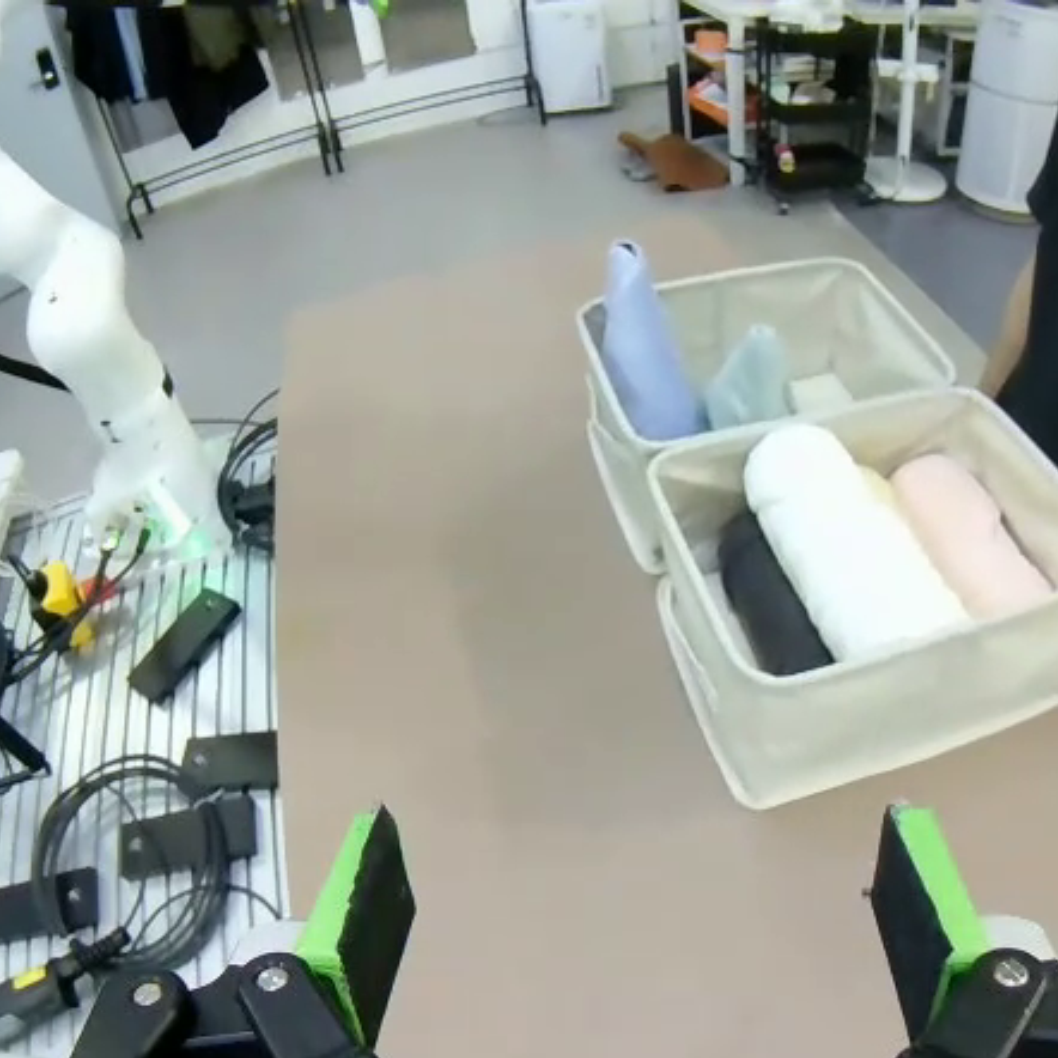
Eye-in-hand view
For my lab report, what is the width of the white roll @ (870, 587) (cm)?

8.5

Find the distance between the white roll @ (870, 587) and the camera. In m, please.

0.522

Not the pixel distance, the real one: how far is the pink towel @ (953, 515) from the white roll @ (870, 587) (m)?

0.163

